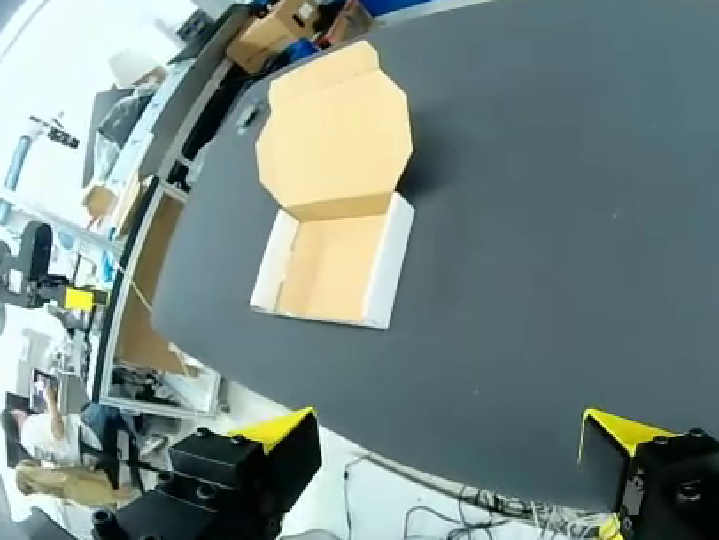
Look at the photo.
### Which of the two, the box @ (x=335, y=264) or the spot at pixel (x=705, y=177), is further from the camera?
The box @ (x=335, y=264).

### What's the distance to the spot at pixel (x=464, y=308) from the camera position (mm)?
346 millimetres.

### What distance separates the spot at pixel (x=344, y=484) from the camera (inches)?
42.7 inches.

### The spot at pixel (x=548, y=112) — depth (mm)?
362 millimetres.

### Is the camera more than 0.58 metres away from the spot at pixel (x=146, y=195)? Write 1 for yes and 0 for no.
1

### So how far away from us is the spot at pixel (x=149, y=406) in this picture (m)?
1.416 metres.

